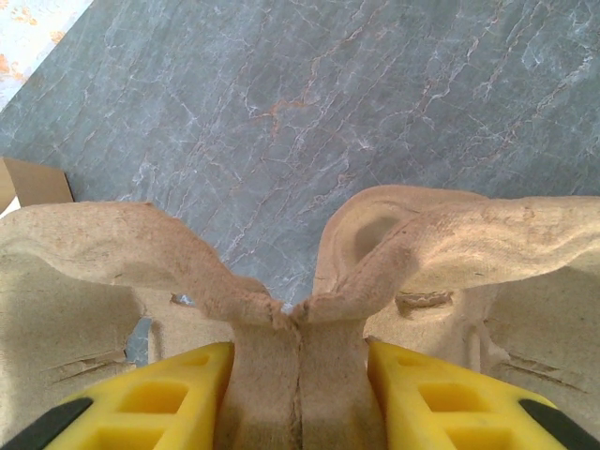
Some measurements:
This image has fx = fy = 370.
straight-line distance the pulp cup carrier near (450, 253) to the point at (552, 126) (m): 0.194
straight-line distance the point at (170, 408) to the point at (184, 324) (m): 0.042
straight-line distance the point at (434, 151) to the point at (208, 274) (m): 0.211
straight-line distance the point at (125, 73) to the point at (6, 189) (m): 0.171
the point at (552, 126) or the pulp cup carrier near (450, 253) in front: pulp cup carrier near (450, 253)
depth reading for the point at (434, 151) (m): 0.246
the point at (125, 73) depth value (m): 0.367
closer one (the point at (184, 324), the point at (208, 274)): point at (208, 274)
